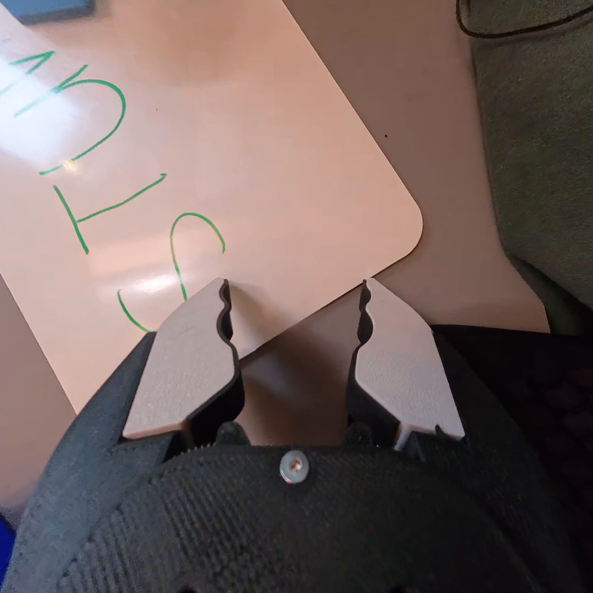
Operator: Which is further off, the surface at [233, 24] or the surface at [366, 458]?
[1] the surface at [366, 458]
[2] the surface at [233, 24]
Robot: 2
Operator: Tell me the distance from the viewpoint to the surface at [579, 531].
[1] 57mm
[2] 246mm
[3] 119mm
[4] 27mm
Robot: 3
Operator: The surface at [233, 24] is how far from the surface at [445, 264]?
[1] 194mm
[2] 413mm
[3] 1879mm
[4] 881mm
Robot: 1
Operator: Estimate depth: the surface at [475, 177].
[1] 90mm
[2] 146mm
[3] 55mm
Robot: 2
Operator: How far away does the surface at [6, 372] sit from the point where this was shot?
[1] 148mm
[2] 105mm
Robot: 1
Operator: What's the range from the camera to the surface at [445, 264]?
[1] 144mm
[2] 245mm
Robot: 1
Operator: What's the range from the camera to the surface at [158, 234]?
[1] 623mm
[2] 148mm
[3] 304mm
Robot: 2
